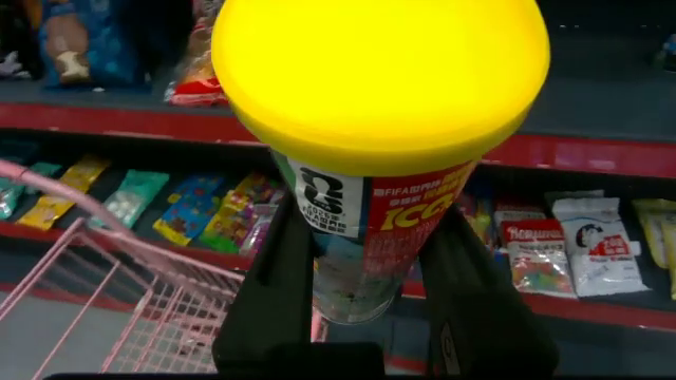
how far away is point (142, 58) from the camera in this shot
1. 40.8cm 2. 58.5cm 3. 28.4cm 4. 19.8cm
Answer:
2
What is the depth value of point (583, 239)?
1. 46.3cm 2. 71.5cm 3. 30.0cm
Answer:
2
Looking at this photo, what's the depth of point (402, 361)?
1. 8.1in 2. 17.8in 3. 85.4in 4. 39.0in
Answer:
4
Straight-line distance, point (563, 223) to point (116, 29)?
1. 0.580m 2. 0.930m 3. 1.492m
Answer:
2
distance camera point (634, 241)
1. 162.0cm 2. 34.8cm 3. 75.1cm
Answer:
3
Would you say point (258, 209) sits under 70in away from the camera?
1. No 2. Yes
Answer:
2
